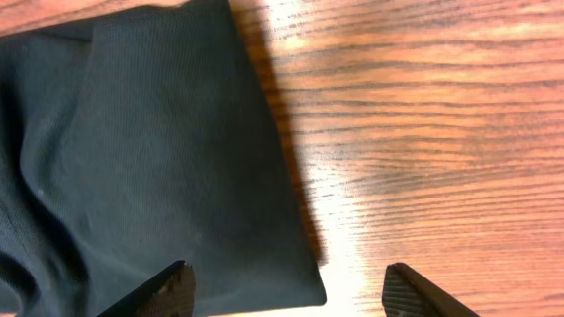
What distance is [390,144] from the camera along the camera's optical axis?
0.527 feet

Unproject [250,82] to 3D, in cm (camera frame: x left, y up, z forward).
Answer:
(1.4, 3.5, 14.8)

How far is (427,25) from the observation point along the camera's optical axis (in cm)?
13.4

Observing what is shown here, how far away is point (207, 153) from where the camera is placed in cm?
15.7

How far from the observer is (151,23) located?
0.13m

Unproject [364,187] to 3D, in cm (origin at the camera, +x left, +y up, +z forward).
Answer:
(-4.5, -1.6, 17.4)

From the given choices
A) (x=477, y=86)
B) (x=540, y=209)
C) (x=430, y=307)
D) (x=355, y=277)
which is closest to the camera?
(x=430, y=307)

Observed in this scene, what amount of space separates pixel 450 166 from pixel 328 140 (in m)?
0.06

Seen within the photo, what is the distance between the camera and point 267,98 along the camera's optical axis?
158 millimetres

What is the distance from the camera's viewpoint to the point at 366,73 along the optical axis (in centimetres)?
14.7

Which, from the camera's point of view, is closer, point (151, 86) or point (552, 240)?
point (151, 86)

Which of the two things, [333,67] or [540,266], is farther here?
[540,266]

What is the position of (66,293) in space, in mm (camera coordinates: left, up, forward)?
(153, -97, 228)

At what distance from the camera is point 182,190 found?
0.540 ft

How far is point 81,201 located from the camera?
189 millimetres

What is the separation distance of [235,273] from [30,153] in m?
0.13

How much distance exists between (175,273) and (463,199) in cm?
15.2

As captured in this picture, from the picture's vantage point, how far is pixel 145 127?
0.15m

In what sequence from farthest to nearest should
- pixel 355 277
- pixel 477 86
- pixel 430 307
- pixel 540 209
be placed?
pixel 355 277
pixel 540 209
pixel 477 86
pixel 430 307

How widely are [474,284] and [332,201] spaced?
0.353 feet

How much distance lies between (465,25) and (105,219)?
20.9 cm

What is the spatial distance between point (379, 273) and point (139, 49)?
183 mm
